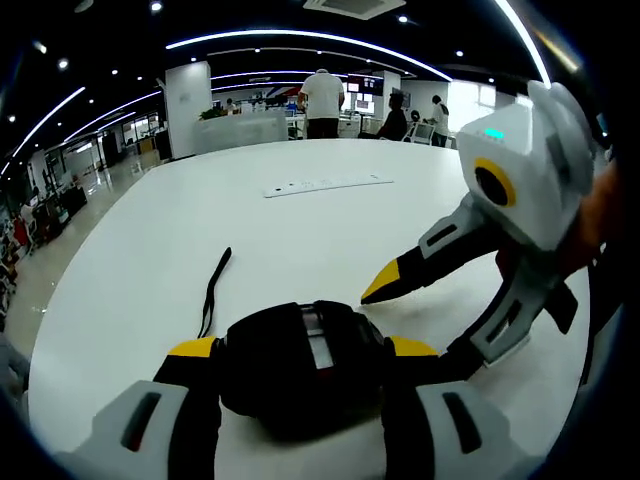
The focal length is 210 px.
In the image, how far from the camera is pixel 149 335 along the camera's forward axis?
0.473 feet

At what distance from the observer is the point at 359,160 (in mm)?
605

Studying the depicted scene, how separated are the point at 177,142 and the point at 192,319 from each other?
5291mm

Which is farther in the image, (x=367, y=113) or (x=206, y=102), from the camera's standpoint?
(x=206, y=102)

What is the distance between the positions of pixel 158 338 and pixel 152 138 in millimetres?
5727

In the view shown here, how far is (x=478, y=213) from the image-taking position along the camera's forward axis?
11.2 centimetres

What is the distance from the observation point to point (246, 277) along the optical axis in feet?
0.70

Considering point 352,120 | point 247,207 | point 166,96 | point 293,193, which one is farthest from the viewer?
point 166,96

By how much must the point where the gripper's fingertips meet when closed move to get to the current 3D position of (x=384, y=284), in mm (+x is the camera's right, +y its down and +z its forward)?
(58, -22, 46)

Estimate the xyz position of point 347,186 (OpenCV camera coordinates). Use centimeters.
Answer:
(7.9, -11.1, 41.9)

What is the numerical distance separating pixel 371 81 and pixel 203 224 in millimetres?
3630

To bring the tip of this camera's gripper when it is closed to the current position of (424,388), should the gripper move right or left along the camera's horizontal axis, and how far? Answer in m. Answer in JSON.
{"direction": "right", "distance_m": 0.037}

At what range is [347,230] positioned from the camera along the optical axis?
0.29 metres

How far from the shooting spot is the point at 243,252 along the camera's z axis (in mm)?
247

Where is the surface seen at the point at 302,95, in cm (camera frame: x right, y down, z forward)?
(-8.6, -189.0, 226.8)

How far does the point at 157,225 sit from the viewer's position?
1.000 ft

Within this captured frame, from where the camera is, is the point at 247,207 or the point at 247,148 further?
the point at 247,148

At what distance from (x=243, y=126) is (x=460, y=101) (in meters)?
5.85

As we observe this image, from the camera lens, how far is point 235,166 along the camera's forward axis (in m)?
0.56

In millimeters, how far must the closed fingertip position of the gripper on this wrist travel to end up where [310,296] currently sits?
80

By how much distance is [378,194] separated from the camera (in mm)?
391

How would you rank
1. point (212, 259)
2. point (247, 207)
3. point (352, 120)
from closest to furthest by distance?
point (212, 259), point (247, 207), point (352, 120)

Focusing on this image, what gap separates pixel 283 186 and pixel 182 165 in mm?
522

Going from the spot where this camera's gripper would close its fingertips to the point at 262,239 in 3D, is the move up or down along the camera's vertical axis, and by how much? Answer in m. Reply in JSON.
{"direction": "up", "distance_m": 0.060}

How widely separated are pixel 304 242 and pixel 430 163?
685 mm

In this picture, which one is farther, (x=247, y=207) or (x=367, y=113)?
(x=367, y=113)

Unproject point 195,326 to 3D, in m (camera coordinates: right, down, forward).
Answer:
(-0.105, 0.079, 0.161)
